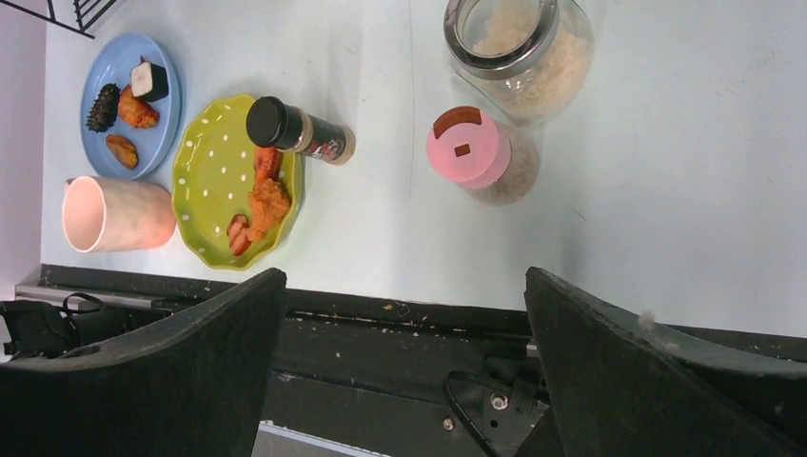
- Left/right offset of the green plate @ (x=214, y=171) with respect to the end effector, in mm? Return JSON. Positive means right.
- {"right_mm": -228}
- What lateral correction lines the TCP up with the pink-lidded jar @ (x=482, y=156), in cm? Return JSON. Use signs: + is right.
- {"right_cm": 4.6}
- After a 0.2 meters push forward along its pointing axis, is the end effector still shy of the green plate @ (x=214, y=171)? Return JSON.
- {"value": true}
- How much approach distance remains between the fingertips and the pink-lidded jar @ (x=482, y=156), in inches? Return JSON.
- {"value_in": 4.3}
